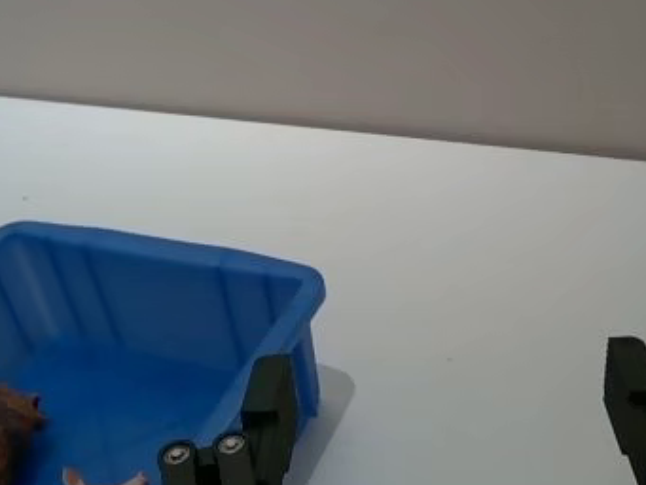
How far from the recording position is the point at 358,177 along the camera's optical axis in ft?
1.746

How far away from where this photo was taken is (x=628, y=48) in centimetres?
46.3

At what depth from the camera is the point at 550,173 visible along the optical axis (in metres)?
0.502

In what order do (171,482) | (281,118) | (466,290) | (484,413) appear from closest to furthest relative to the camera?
(171,482) < (484,413) < (466,290) < (281,118)

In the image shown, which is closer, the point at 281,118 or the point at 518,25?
the point at 518,25

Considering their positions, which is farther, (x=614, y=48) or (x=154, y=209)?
(x=154, y=209)

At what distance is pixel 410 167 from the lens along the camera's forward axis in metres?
0.534

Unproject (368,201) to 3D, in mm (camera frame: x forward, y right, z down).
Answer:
(508, 32, -28)

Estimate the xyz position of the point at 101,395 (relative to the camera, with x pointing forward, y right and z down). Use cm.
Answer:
(39.5, -10.8, 7.4)

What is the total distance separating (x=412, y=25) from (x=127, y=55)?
0.256m

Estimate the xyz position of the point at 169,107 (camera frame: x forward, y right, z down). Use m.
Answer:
(0.656, -0.130, -0.117)

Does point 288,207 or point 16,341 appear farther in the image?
point 288,207

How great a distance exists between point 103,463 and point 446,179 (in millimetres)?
278

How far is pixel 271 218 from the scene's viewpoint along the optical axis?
1.665 ft

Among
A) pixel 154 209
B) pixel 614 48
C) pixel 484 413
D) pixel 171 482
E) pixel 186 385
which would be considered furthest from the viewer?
pixel 154 209

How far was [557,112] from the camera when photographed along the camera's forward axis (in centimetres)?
51.1

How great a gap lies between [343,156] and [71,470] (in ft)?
0.948

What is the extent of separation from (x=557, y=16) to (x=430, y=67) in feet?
0.333

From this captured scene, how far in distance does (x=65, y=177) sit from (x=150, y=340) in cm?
22.8

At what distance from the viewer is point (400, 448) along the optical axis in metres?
0.353

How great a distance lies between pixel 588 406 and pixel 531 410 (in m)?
0.027

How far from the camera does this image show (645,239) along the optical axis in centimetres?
43.5

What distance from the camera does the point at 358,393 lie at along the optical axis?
38.3 centimetres
